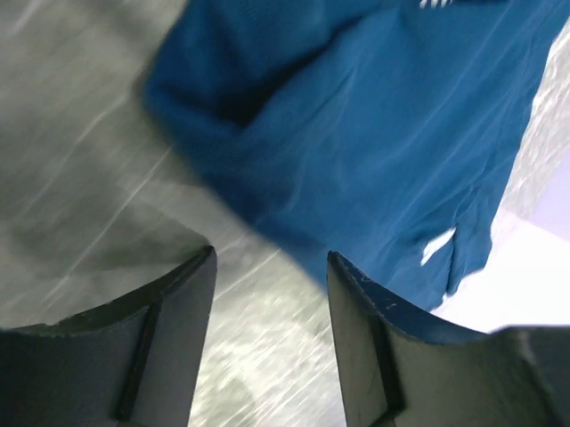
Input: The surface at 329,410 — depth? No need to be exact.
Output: 59 cm
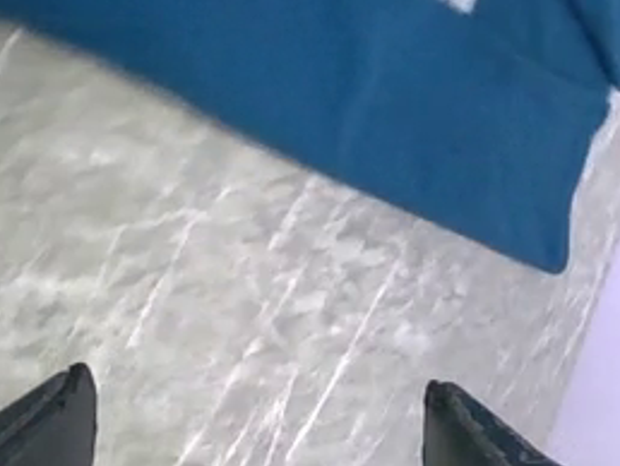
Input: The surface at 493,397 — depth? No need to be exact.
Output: 69 cm
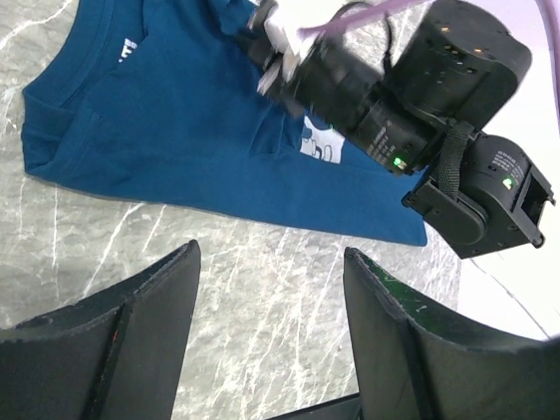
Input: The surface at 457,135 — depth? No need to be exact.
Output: 24 cm
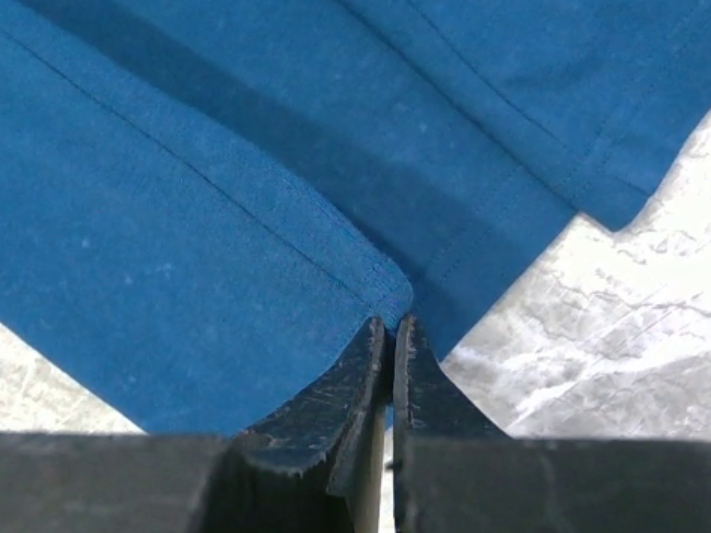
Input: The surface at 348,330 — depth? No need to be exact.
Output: 20 cm
